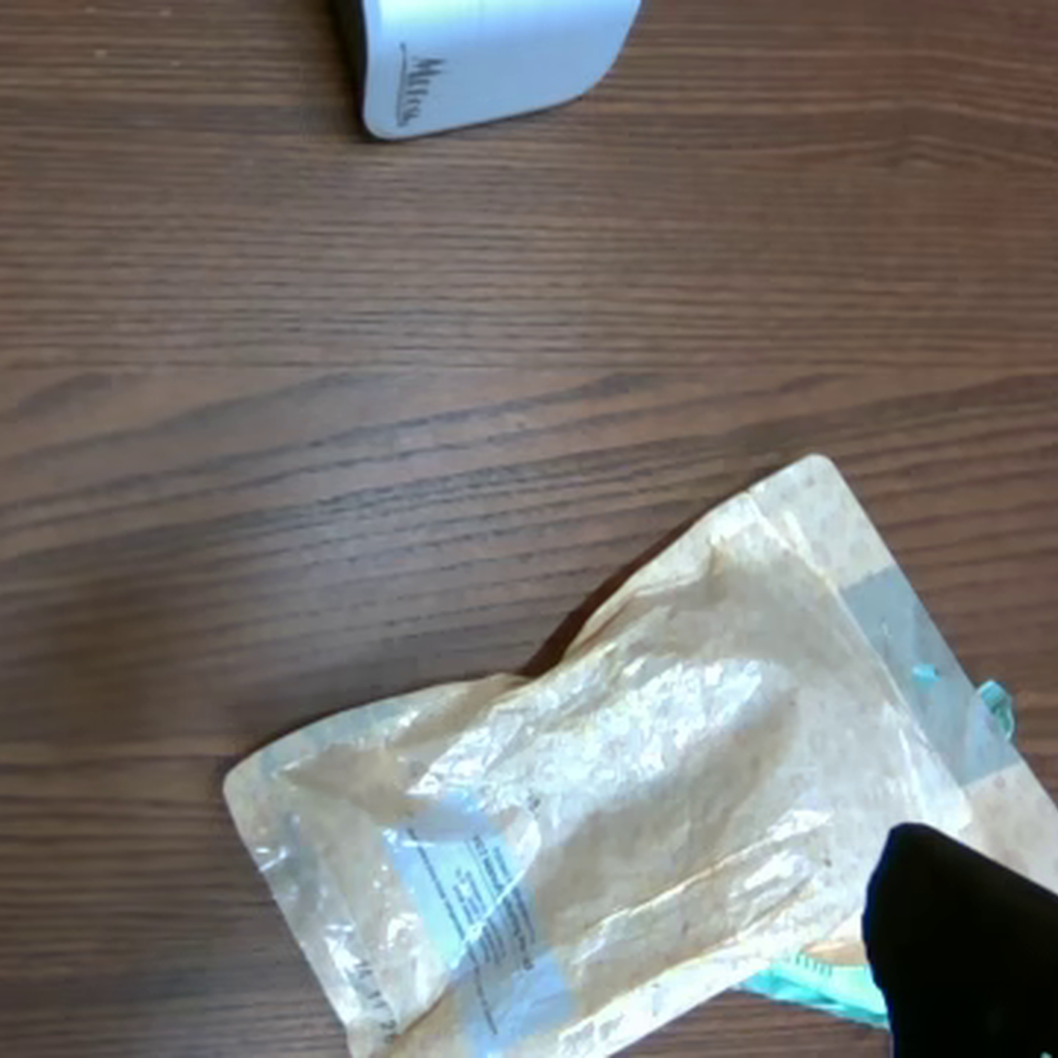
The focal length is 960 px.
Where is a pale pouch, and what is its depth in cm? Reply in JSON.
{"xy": [553, 847], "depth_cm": 29.3}
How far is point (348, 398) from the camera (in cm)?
32.1
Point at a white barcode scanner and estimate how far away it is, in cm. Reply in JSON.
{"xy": [462, 60], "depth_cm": 29.1}
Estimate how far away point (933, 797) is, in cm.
28.4
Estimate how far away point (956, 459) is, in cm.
35.3
